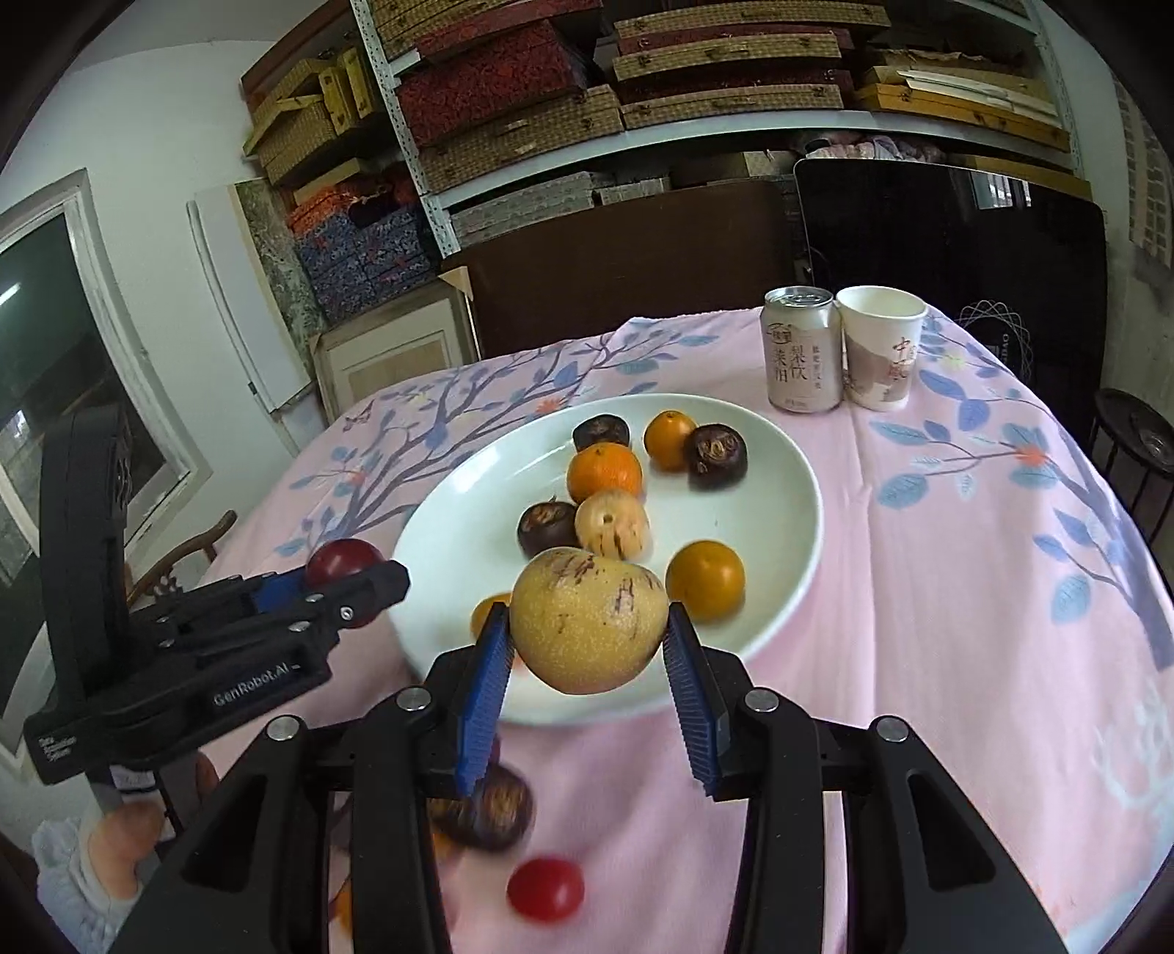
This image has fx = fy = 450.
The small tomato at (547, 887) sits 12 cm from the camera.
The speckled yellow fruit at (587, 621) sits 10 cm from the camera.
The dark fruit at (487, 807) sits 14 cm from the camera.
The drink can at (801, 357) sits 29 cm from the camera.
The speckled yellow fruit at (587, 621) measures 4 cm across.
